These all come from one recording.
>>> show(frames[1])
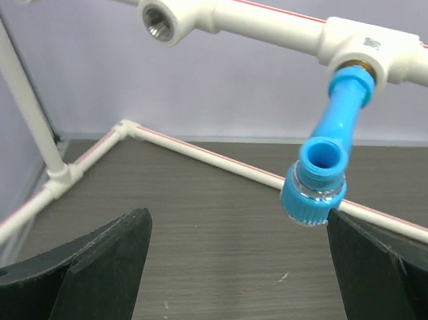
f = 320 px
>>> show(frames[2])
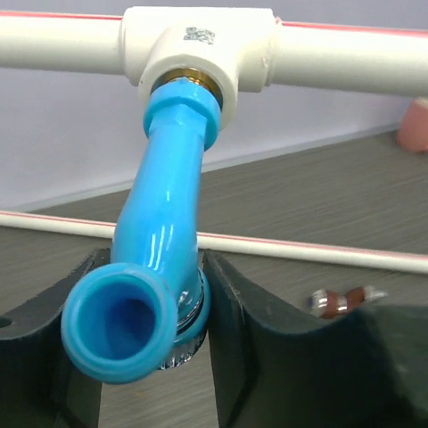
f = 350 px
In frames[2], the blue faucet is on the left.
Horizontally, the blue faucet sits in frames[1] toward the right.
